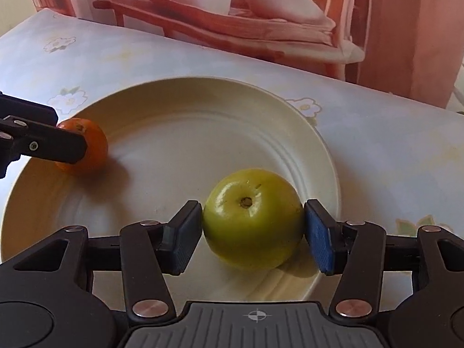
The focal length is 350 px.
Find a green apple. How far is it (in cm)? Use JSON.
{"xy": [254, 218], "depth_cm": 12.4}
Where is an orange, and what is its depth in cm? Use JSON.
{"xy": [97, 149], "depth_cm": 20.6}
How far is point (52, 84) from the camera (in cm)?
31.1
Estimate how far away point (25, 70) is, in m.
0.341
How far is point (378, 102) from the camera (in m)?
0.257
